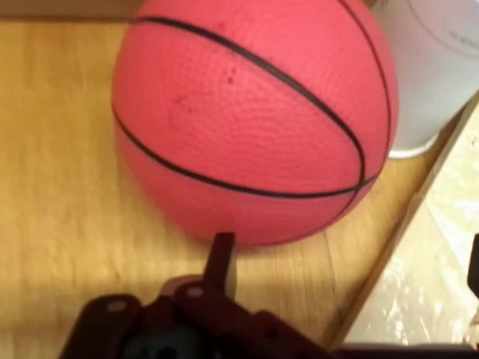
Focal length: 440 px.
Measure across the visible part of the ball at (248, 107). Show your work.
Real size ≈ 10.9 cm
Edge pixels: (112, 107), (397, 107)
Size in the image = 397 - 112 = 285 px
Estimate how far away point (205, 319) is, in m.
0.103
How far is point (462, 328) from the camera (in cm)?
22.4
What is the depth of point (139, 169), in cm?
16.5
